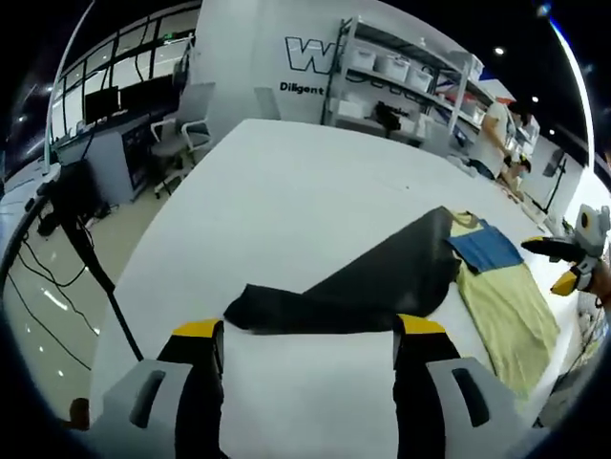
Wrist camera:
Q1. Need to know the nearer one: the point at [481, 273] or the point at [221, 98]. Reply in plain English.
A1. Looks like the point at [481, 273].

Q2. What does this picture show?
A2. A wide-angle view from a gripper shows garments on a big pale table in a room with desks, shelves and people in the background.

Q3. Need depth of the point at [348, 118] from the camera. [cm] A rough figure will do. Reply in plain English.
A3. Roughly 177cm.

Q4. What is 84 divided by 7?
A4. It is 12.

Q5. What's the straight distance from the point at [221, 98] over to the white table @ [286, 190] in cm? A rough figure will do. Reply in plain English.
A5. 222cm

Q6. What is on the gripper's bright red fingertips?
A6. The fingertips are yellow, not red.

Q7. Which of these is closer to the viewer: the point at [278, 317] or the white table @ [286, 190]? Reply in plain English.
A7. The point at [278, 317], by the look of it.

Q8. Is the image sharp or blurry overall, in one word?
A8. Blurry

